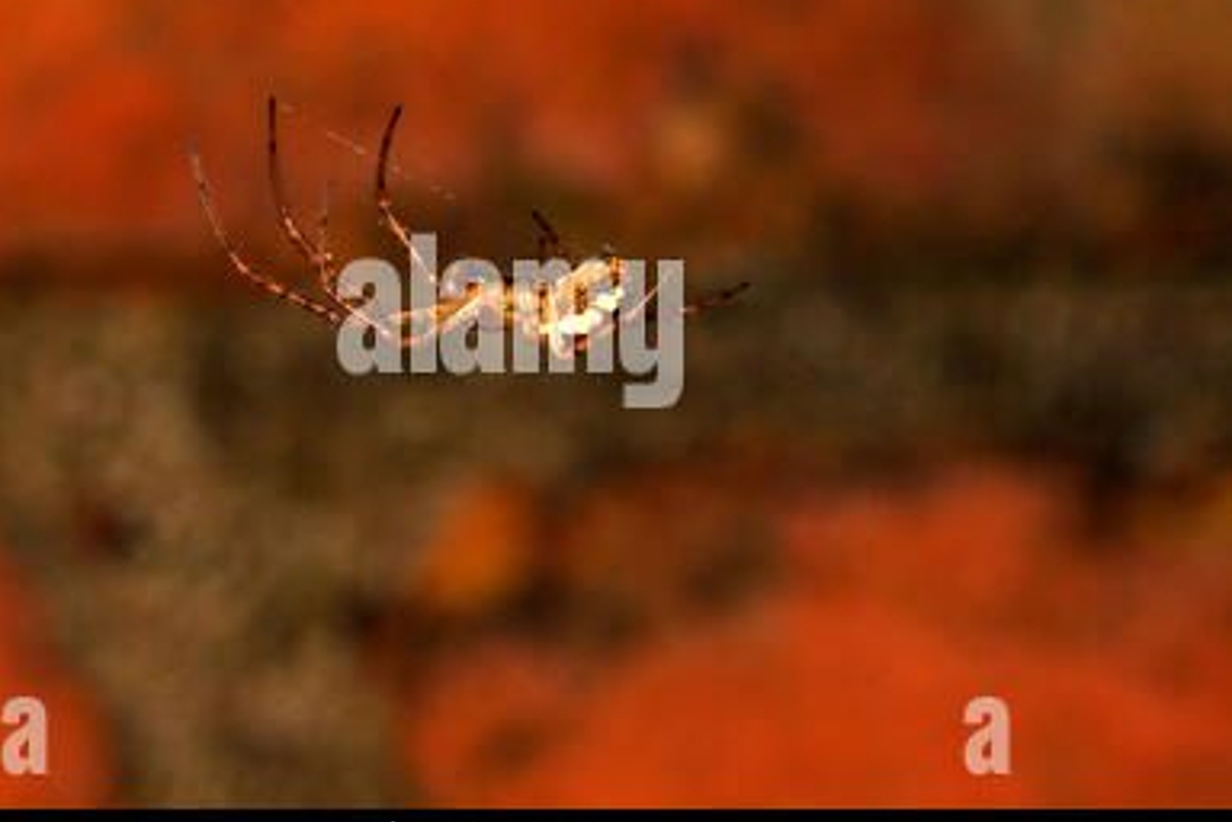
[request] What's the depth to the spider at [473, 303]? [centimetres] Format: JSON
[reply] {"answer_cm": 8.6}
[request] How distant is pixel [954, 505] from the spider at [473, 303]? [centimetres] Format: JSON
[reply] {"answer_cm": 2.2}
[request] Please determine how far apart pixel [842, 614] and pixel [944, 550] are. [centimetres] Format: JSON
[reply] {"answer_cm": 0.5}
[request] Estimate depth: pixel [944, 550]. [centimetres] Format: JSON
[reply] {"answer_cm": 7.7}
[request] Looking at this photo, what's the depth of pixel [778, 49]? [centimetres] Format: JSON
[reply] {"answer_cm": 7.6}
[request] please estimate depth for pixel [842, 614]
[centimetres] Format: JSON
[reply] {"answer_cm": 7.7}
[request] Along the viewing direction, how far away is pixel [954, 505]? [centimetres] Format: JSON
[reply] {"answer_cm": 7.6}
